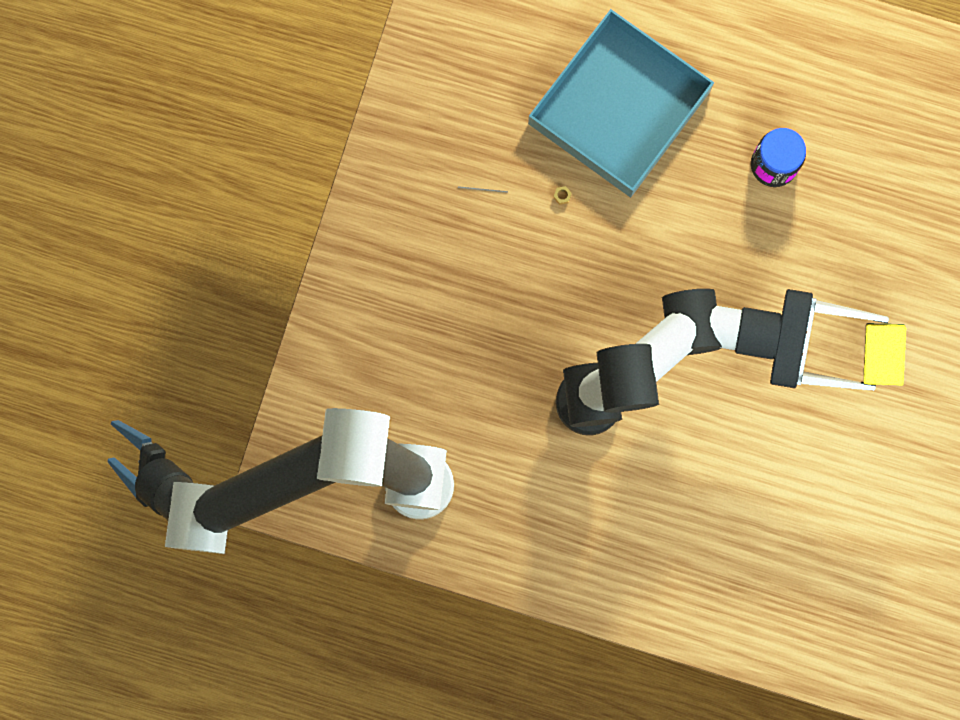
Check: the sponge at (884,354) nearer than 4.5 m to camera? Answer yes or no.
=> yes
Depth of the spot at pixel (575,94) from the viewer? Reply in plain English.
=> It's roughly 2.95 m from the lens.
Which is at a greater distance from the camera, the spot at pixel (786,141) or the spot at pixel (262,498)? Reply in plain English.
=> That's the spot at pixel (786,141).
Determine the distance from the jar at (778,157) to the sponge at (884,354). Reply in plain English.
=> Roughly 0.37 m in a straight line.
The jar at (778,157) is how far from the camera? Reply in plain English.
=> 2.83 m, roughly.
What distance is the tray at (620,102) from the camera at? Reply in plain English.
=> About 2.94 m from the camera.
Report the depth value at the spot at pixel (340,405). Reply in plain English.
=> Close to 2.88 m.
